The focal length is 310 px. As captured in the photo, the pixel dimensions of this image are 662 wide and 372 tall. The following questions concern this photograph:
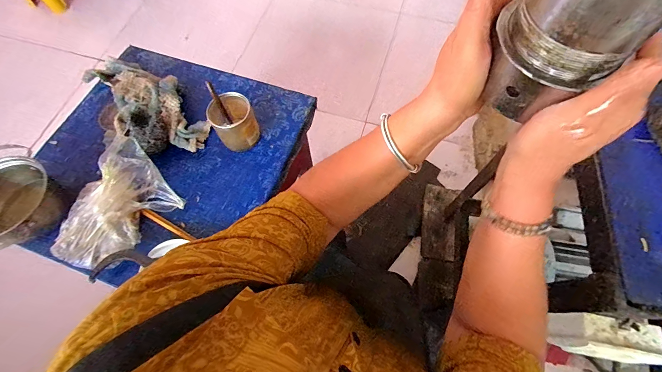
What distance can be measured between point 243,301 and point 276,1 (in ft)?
5.166

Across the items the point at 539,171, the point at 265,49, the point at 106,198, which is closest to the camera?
the point at 539,171

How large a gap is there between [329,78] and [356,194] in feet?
3.533

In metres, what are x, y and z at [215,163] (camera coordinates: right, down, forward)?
(-0.236, -0.046, 0.644)

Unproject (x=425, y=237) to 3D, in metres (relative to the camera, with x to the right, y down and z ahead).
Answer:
(0.297, 0.163, 0.990)

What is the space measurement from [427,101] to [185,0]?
5.076ft

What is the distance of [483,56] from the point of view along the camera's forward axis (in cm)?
24.8

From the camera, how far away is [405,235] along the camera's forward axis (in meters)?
1.009

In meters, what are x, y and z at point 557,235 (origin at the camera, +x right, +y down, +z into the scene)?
(0.517, 0.113, 0.717)

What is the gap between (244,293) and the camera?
25.4 centimetres

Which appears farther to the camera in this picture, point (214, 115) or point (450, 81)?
point (214, 115)

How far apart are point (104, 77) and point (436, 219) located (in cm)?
96.7

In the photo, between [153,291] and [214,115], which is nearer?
[153,291]

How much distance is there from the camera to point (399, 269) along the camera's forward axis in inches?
37.84

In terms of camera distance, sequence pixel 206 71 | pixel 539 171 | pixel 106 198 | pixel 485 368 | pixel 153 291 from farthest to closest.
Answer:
pixel 206 71 > pixel 106 198 > pixel 485 368 > pixel 539 171 > pixel 153 291

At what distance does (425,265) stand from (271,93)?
0.658 m

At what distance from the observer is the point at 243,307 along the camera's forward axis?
0.245 m

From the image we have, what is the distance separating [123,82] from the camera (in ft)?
2.211

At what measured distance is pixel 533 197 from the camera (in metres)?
0.272

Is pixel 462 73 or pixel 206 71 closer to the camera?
pixel 462 73

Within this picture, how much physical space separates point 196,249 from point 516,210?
11.38 inches

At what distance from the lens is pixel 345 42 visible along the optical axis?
4.518 feet

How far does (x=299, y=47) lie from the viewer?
138.6cm
